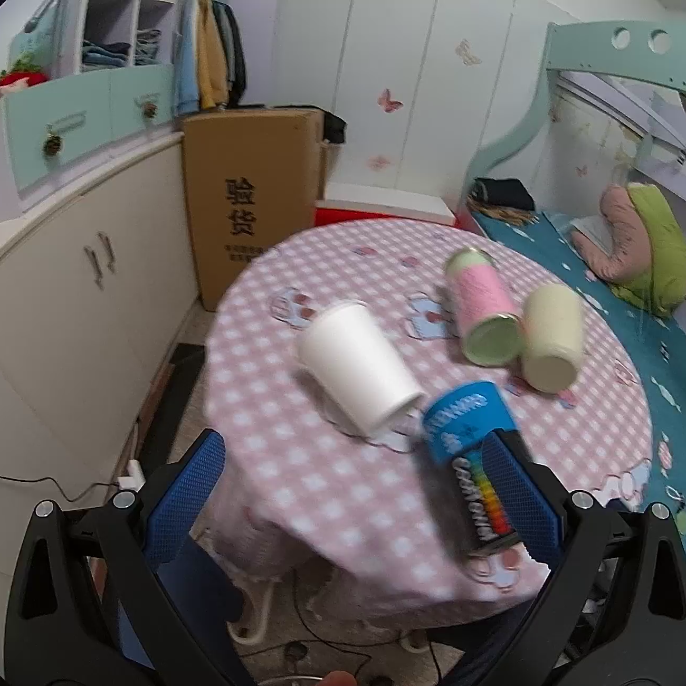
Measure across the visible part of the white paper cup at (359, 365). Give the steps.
Physical span ≈ 5.8 cm
Edge pixels: (325, 389), (391, 344)
Span in pixels = √((391 − 325)² + (389 − 344)²) = 80 px
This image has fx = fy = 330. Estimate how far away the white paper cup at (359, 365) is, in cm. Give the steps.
Distance = focal length × physical span ÷ span in pixels = 330 × 5.8 ÷ 80 = 23.9 cm
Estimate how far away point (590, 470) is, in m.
0.229
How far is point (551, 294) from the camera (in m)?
0.301
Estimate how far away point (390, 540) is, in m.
0.186
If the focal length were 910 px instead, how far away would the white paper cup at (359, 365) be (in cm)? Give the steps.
Distance = focal length × physical span ÷ span in pixels = 910 × 5.8 ÷ 80 = 66.0 cm
